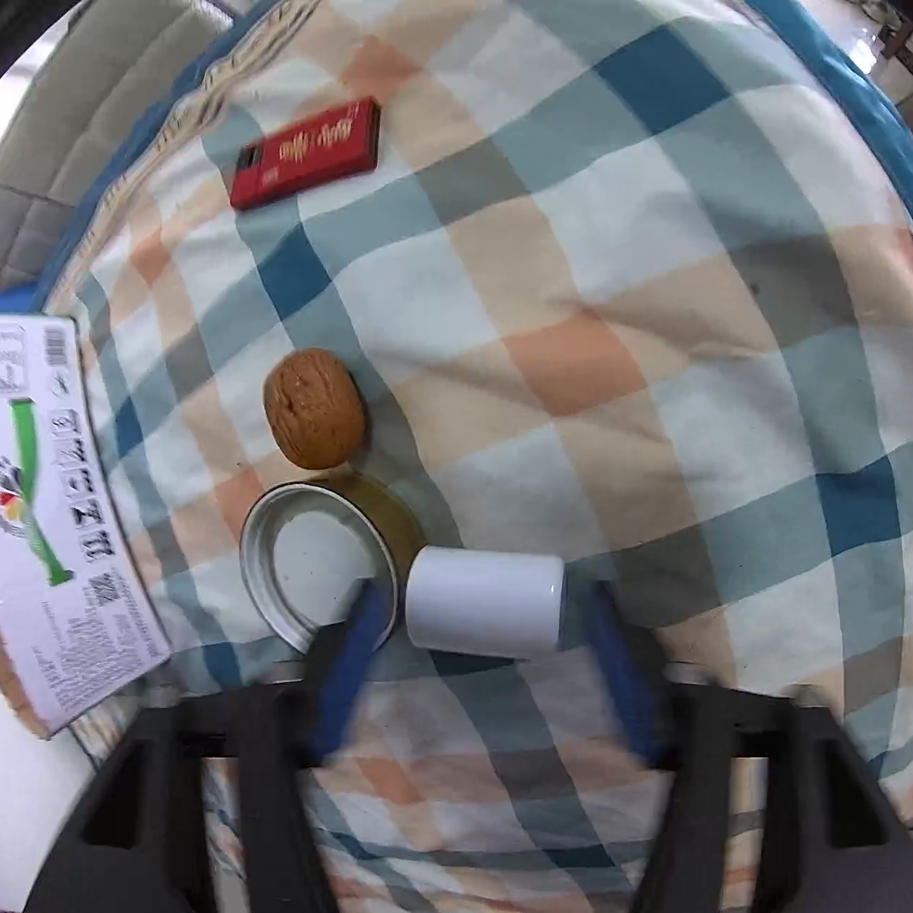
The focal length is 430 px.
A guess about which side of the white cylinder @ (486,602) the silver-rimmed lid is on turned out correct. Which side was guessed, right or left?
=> left
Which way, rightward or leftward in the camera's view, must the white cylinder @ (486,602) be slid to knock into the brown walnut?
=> leftward
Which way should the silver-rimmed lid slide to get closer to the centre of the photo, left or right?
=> right
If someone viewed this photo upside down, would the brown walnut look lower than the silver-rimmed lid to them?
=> yes
